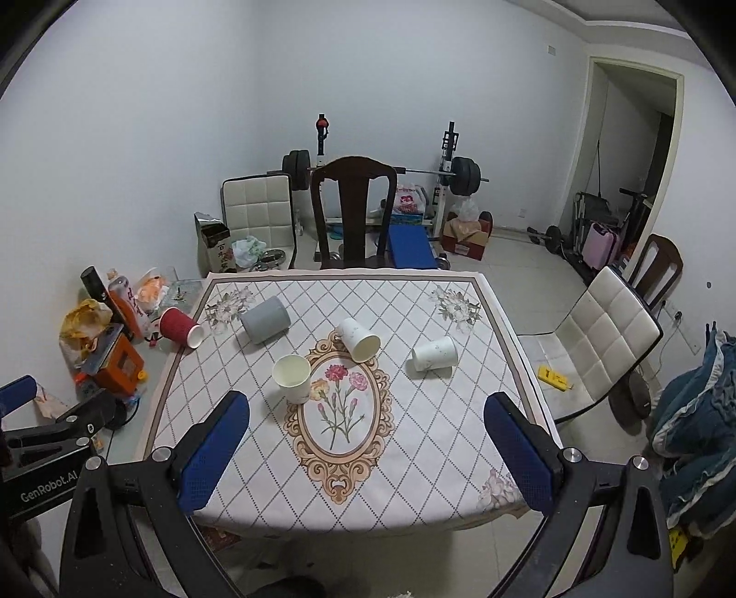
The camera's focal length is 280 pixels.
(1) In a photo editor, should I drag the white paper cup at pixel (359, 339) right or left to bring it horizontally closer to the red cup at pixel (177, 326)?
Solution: left
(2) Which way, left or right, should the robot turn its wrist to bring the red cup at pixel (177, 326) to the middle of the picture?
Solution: left
